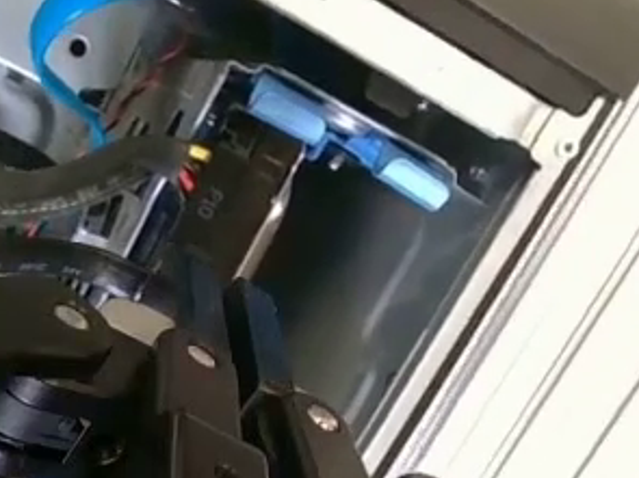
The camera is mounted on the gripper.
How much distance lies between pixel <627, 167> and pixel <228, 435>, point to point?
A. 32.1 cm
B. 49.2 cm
A.
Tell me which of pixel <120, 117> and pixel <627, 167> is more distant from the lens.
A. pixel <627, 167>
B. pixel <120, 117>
A.
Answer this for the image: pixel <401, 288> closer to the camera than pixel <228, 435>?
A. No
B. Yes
A.
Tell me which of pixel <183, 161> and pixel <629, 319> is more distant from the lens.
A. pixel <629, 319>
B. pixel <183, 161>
A.
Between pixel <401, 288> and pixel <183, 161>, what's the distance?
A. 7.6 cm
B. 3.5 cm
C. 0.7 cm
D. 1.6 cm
A.
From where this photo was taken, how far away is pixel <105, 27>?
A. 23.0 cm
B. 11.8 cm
A.
